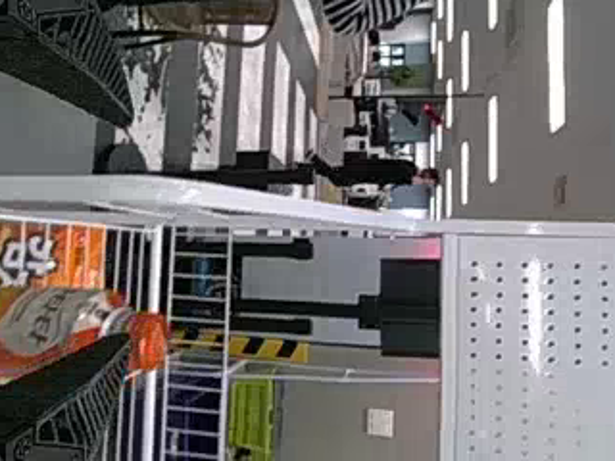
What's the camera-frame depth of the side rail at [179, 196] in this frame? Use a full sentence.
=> Relative to the camera, the side rail at [179, 196] sits at a depth of 0.26 m.
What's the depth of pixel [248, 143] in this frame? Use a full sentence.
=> Relative to the camera, pixel [248, 143] sits at a depth of 3.51 m.
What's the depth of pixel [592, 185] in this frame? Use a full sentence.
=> Relative to the camera, pixel [592, 185] sits at a depth of 3.13 m.
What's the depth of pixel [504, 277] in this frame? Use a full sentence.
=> Relative to the camera, pixel [504, 277] sits at a depth of 0.44 m.
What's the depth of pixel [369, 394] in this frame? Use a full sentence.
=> Relative to the camera, pixel [369, 394] sits at a depth of 2.05 m.
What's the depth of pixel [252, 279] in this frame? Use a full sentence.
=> Relative to the camera, pixel [252, 279] sits at a depth of 2.14 m.
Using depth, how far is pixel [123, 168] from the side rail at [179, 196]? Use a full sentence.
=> The distance separating pixel [123, 168] and the side rail at [179, 196] is roughly 1.75 m.
